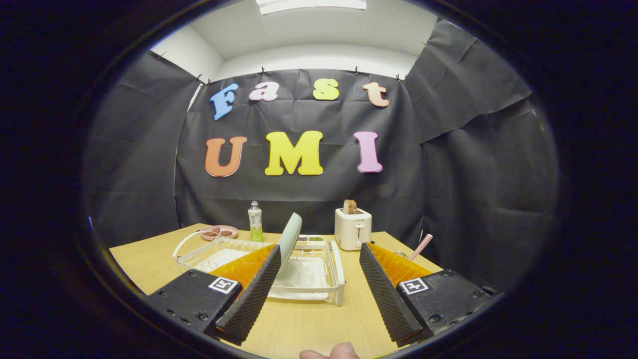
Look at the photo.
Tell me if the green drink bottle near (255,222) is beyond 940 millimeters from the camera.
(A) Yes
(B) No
(B)
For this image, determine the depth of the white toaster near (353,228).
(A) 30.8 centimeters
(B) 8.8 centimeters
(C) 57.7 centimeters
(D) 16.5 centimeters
(C)
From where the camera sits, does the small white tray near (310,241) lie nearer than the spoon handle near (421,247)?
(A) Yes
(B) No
(B)
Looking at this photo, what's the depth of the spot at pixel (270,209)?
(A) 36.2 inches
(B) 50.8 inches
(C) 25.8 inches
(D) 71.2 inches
(A)
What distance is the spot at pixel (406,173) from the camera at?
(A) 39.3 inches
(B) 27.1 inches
(A)
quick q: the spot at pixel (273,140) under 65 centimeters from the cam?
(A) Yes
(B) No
(B)
